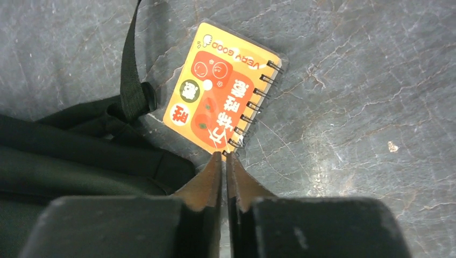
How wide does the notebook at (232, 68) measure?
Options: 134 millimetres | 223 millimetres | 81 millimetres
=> 81 millimetres
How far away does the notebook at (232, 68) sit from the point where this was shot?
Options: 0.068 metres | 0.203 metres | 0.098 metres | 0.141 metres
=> 0.203 metres
